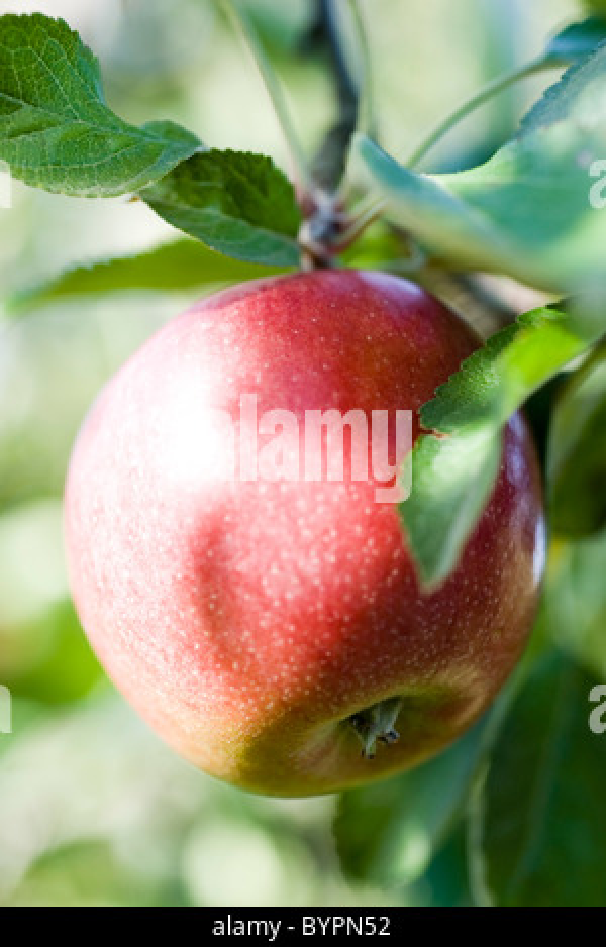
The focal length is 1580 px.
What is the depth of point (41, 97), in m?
0.225
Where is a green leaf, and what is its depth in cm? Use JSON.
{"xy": [142, 275], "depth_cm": 29.1}
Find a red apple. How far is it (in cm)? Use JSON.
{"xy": [289, 558], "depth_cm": 21.9}
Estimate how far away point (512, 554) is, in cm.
23.2
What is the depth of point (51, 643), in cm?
37.8
